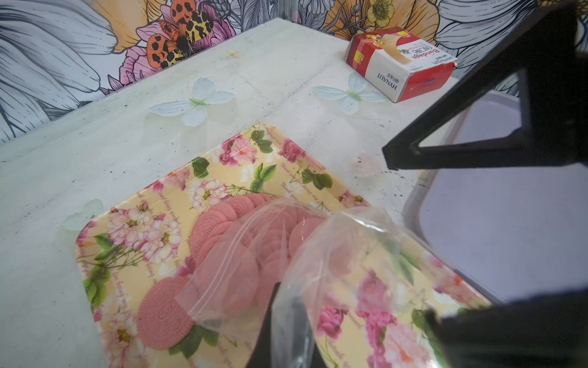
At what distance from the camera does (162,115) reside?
0.955 feet

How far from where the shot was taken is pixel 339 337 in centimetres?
14.9

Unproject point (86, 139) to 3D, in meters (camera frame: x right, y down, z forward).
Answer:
(-0.253, -0.045, 0.260)

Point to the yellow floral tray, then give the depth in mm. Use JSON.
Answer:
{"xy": [127, 223], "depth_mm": 195}

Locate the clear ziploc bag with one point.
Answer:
(318, 254)

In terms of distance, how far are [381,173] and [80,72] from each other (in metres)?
0.446

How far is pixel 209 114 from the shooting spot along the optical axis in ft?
0.970

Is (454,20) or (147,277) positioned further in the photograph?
(454,20)

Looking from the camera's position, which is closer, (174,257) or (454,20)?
(174,257)

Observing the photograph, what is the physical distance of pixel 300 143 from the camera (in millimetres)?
267

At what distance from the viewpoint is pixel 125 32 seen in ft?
1.071

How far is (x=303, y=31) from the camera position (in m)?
0.472

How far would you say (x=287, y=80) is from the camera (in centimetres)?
35.3

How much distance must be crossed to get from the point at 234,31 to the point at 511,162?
0.554 meters

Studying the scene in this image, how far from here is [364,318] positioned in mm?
157

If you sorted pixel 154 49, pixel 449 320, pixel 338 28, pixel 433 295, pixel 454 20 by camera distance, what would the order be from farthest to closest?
1. pixel 338 28
2. pixel 454 20
3. pixel 154 49
4. pixel 433 295
5. pixel 449 320

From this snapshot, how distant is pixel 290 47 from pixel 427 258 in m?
0.420

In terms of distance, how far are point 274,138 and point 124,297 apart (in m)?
0.199

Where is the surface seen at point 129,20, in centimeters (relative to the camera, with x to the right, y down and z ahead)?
(-25.0, -23.1, 32.4)
